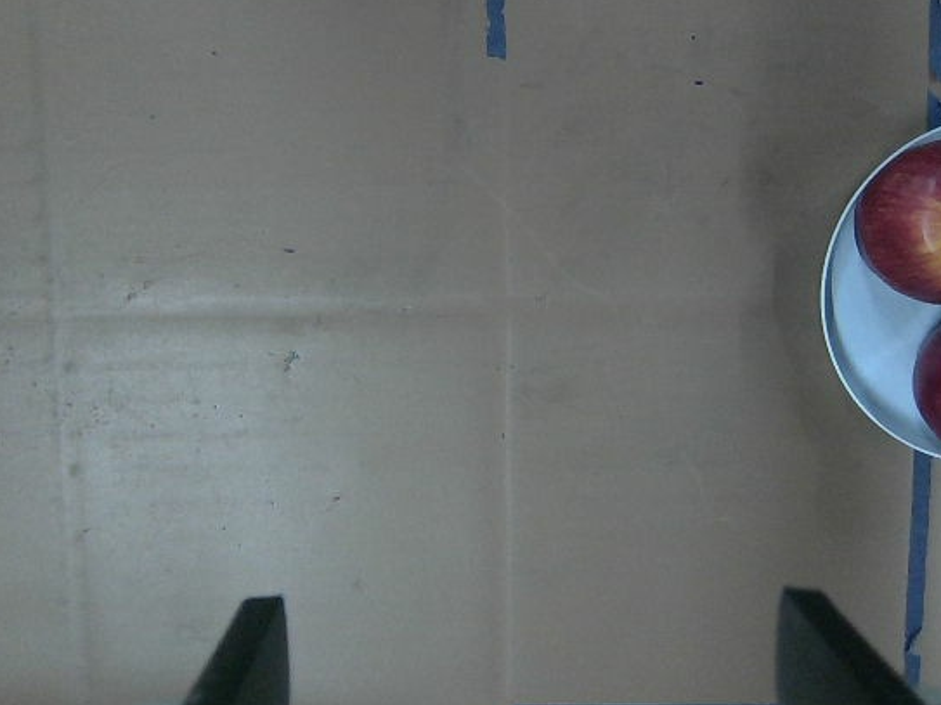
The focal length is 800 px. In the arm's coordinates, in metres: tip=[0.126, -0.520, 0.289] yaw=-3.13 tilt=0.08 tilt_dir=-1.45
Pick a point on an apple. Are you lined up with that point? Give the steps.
Apple: pixel (936, 217)
Where the gripper would land: (499, 415)
Offset right in the picture ≈ 0.196 m
Offset up in the picture ≈ 0.097 m
Picture right, in the arm's axes = (cos(yaw), sin(yaw)) = (cos(-3.13), sin(-3.13)) = (-1.000, -0.012)
Picture up, in the arm's axes = (-sin(yaw), cos(yaw)) = (0.012, -1.000)
Move = offset right × picture right + offset up × picture up = 0.196 × (-1.000, -0.012) + 0.097 × (0.012, -1.000) = (-0.195, -0.099) m
Target = tip + move = (0.126, -0.520) + (-0.195, -0.099) = (-0.069, -0.619) m
Distance to move = √((-0.195)² + (-0.099)²) = 0.219 m
Lined up (within 0.02 m)? 0.219 ≥ 0.02, so no
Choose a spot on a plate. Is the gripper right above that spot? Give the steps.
Plate: pixel (874, 326)
Where the gripper would land: (499, 415)
Offset right in the picture ≈ 0.199 m
Offset up in the picture ≈ 0.046 m
Picture right, in the arm's axes = (cos(yaw), sin(yaw)) = (cos(-3.13), sin(-3.13)) = (-1.000, -0.012)
Picture up, in the arm's axes = (-sin(yaw), cos(yaw)) = (0.012, -1.000)
Move = offset right × picture right + offset up × picture up = 0.199 × (-1.000, -0.012) + 0.046 × (0.012, -1.000) = (-0.198, -0.048) m
Target = tip + move = (0.126, -0.520) + (-0.198, -0.048) = (-0.072, -0.568) m
Distance to move = √((-0.198)² + (-0.048)²) = 0.204 m
Lined up (within 0.02 m)? 0.204 ≥ 0.02, so no
